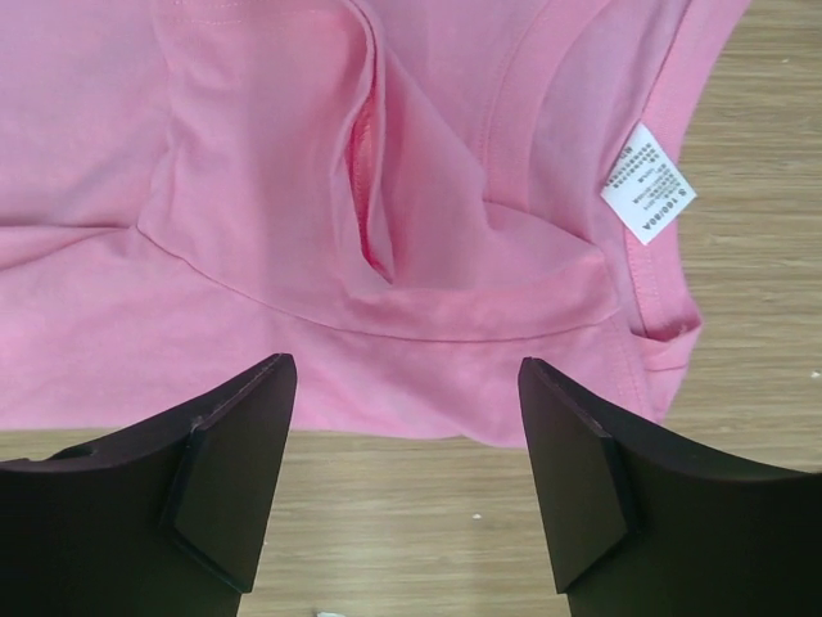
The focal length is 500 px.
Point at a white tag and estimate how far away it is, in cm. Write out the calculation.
Location: (646, 189)
Edges: (619, 157), (674, 220)
Size in the image = √((674 - 619)² + (220 - 157)²) = 84 px
Real size ≈ 3.7 cm
Distance from the camera = focal length × real size / size in the image = 500 × 3.7 / 84 = 22.0 cm
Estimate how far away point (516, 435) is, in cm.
22.7
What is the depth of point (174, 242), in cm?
21.3
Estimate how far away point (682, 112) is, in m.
0.209
